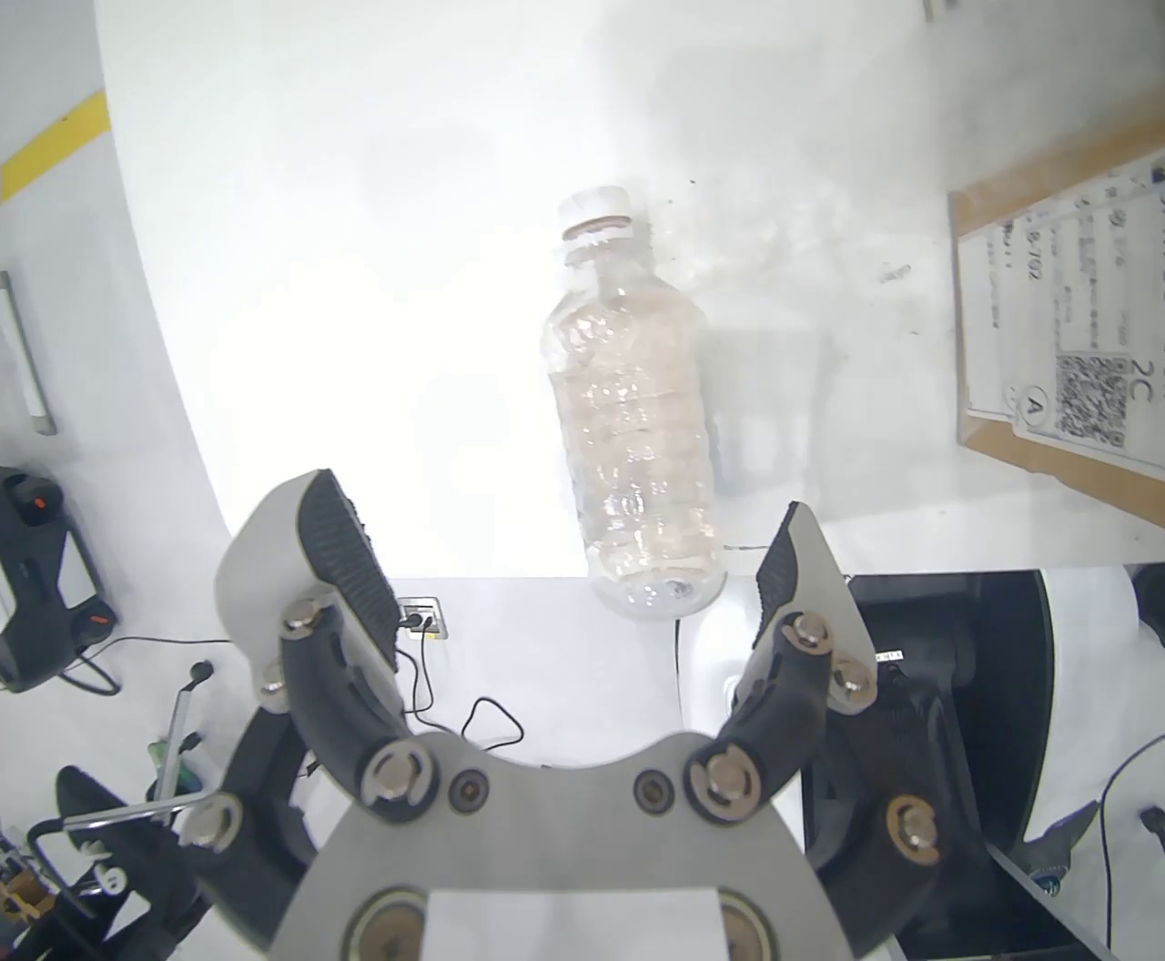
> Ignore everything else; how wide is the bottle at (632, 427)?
Approx. 2.5 in.
